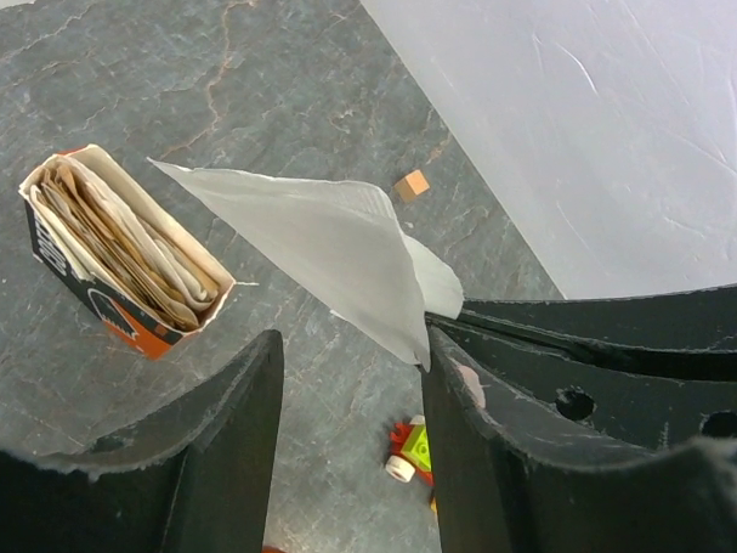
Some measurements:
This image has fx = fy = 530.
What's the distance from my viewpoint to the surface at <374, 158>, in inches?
It's about 24.3 in away.
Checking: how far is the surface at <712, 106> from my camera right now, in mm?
That's 519 mm.
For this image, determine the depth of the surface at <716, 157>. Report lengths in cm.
It's roughly 53.9 cm from the lens.
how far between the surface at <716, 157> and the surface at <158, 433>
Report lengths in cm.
Straight line: 62.0 cm.
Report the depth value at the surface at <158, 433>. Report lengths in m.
Roughly 0.078 m.
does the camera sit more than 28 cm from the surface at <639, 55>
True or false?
true
